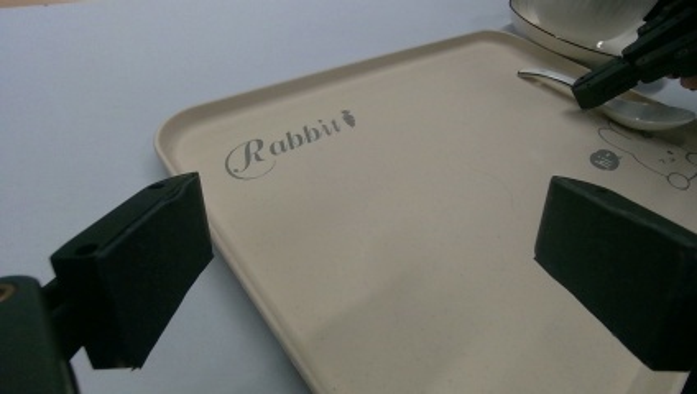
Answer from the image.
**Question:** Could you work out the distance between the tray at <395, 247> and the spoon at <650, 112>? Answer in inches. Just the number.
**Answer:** 10.7

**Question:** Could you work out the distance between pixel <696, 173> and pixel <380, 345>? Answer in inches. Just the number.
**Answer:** 11.2

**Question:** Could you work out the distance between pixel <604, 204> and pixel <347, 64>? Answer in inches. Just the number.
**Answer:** 9.7

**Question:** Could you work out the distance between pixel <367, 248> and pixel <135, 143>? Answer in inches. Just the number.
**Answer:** 6.1

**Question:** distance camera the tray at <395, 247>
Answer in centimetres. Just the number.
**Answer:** 18.5

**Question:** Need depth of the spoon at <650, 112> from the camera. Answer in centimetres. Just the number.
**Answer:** 29.6

